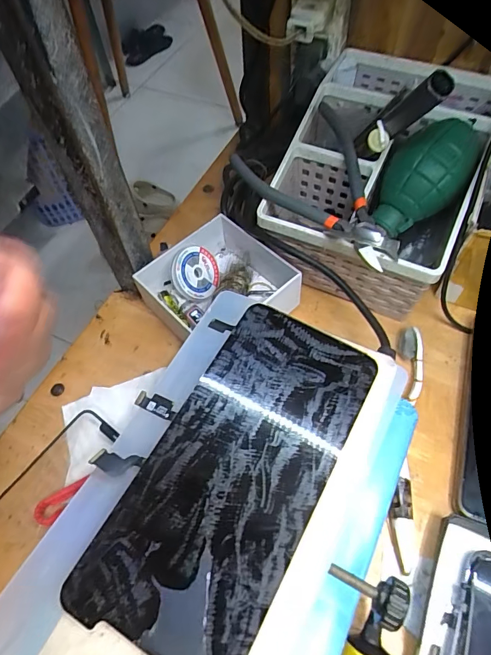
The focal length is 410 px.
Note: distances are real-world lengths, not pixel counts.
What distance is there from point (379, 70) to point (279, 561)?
385 mm

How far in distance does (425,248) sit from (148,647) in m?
0.321

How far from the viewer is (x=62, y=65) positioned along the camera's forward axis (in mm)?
223

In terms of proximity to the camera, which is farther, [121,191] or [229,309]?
[121,191]

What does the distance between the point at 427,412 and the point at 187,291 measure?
0.220 metres

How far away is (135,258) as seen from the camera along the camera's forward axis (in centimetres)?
35.9

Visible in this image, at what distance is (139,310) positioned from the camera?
1.257 feet

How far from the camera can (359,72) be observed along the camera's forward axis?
1.216 ft

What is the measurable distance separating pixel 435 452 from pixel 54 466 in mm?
286

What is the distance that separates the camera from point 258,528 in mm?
164

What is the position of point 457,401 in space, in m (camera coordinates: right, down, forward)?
(0.165, 0.057, 0.319)

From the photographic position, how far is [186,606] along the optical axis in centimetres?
15.2

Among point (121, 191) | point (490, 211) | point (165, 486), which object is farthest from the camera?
point (490, 211)

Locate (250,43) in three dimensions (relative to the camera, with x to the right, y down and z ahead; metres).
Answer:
(0.004, -0.251, 0.364)

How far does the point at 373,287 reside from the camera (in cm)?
33.7

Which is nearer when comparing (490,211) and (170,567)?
(170,567)

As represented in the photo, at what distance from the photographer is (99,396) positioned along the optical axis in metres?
0.342

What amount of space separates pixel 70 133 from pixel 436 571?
355 millimetres

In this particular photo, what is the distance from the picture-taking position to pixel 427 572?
0.868 ft

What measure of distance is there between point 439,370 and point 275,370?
19.8cm

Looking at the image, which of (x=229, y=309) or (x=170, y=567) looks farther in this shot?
(x=229, y=309)

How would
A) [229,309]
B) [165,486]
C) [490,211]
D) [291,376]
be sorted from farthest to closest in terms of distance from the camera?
[490,211], [229,309], [291,376], [165,486]

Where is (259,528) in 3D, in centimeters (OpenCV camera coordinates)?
(0.6, 8.0, 16.4)
